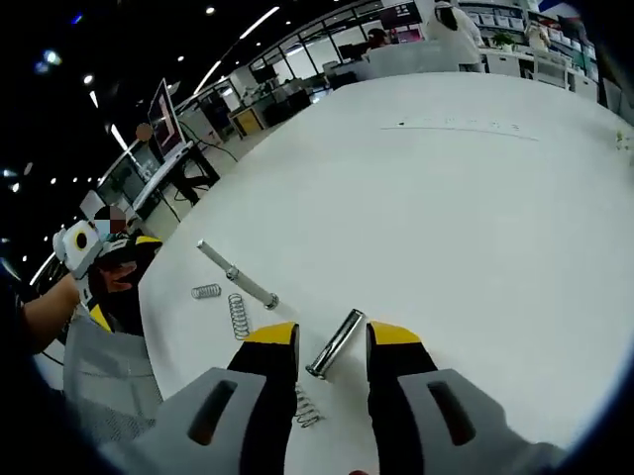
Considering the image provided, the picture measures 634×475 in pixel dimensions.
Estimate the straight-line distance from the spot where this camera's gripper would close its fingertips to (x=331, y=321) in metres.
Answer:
0.032

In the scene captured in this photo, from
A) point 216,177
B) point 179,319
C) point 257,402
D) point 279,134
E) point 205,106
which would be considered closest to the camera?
point 257,402

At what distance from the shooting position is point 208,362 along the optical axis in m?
0.169

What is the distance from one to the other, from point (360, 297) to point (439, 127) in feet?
1.011

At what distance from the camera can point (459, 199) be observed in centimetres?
17.8

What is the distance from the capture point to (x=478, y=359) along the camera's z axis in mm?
89

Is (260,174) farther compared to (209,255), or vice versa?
(260,174)

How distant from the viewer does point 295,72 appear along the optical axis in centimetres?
418.3

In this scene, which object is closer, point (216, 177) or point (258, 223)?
point (258, 223)

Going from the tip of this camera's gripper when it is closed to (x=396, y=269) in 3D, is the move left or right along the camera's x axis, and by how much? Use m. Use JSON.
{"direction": "right", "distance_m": 0.054}

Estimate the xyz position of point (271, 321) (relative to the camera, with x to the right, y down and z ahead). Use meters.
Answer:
(-0.049, 0.080, 0.178)

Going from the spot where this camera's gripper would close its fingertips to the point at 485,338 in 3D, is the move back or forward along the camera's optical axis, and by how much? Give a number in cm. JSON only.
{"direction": "back", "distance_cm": 3.0}

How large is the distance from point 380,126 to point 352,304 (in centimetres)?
34.6

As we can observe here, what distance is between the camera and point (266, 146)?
57.6cm

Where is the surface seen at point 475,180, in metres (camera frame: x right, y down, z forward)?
(0.165, -0.060, 0.183)

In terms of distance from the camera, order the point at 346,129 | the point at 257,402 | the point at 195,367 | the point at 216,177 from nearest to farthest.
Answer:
the point at 257,402
the point at 195,367
the point at 346,129
the point at 216,177

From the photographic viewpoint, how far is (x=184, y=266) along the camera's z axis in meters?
0.323

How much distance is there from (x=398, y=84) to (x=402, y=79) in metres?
0.106

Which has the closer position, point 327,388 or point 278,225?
point 327,388

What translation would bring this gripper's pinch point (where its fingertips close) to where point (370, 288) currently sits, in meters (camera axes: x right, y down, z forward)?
(0.032, -0.019, 0.036)

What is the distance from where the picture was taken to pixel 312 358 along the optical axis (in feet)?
0.460

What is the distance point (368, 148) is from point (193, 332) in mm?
371

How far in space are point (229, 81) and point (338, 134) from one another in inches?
235.77

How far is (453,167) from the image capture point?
20.9 cm

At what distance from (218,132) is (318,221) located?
554.6 cm

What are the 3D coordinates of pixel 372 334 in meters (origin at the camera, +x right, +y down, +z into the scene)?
(0.023, 0.048, 0.090)

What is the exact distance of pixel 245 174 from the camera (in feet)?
1.595
